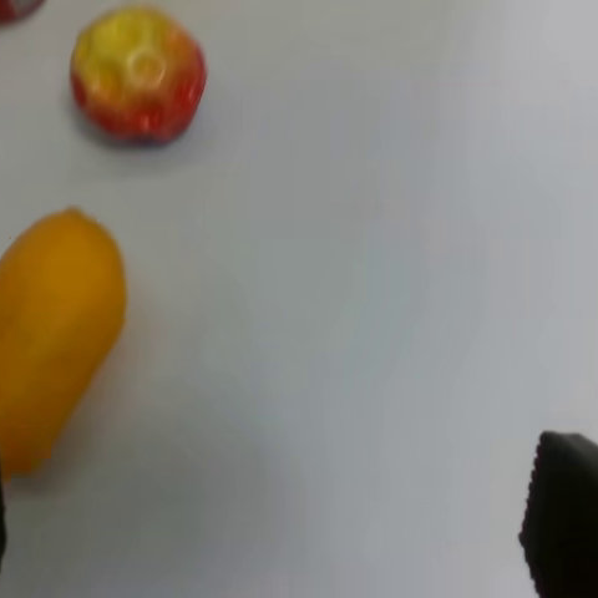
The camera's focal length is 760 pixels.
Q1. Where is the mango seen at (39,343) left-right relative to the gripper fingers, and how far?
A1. 78 millimetres left.

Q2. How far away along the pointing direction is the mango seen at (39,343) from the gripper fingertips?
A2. About 160 millimetres.

